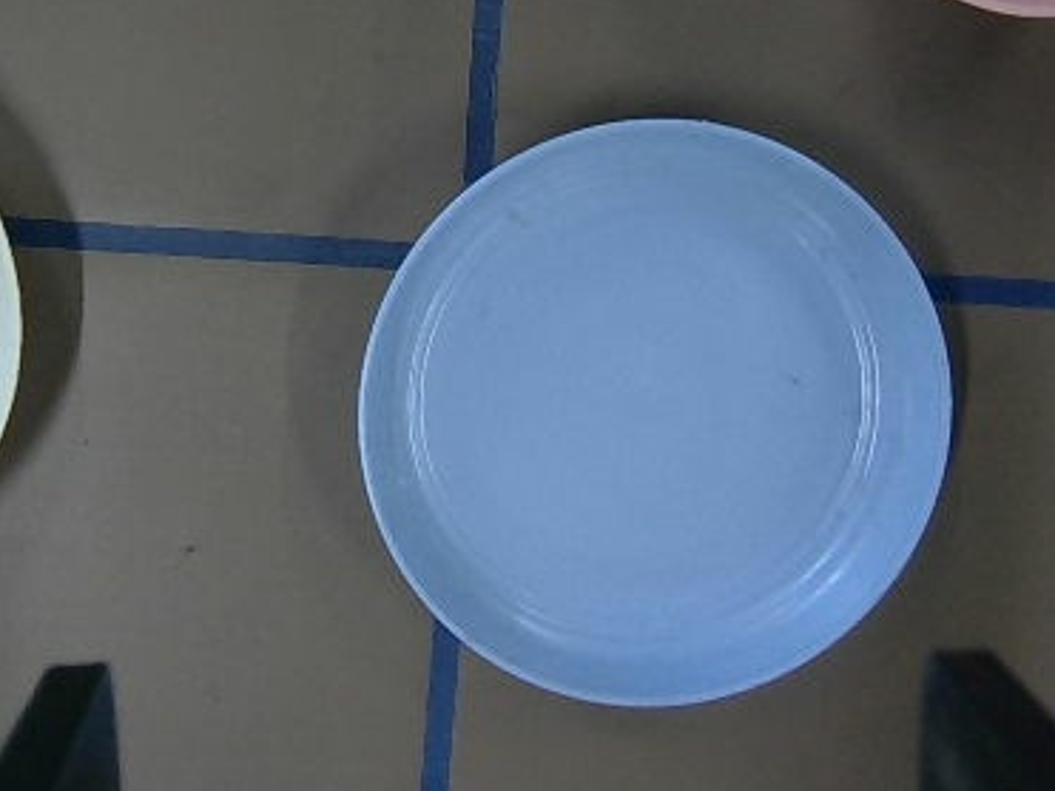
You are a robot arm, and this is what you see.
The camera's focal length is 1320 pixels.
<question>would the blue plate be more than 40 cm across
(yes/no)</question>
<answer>No</answer>
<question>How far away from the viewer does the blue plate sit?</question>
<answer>46.7 cm</answer>
